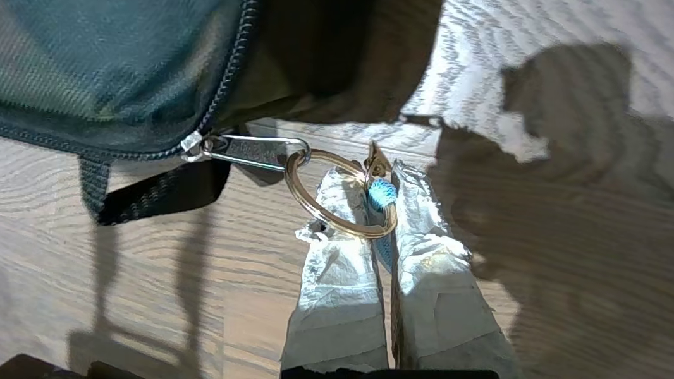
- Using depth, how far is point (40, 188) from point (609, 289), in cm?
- 44.7 centimeters
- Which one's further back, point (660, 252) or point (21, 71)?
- point (660, 252)
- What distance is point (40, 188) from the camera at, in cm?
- 36.0 centimeters
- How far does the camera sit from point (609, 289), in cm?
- 24.8 centimeters
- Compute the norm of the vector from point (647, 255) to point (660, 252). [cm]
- 0.6 centimeters
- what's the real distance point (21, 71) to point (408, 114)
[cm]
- 19.0 centimeters
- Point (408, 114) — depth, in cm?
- 25.3 centimeters
